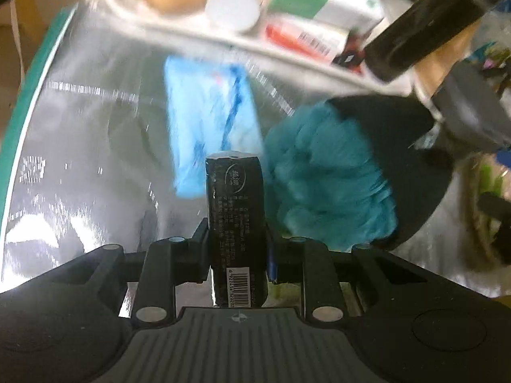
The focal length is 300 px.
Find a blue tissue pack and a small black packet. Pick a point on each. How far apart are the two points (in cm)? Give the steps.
Blue tissue pack: at (208, 122), depth ≈ 24.9 cm
Small black packet: at (235, 227), depth ≈ 12.2 cm
Difference across the image ≈ 6.3 cm
Depth difference = 24.9 - 12.2 = 12.7 cm
Distance = √(difference across the image² + depth difference²) = √(6.3² + 12.7²) = 14.2 cm
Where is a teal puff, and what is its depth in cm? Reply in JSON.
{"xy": [325, 179], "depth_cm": 19.8}
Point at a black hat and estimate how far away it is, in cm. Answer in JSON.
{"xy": [413, 163], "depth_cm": 18.2}
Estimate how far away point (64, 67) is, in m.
0.233
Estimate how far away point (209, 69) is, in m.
0.274
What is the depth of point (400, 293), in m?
0.062
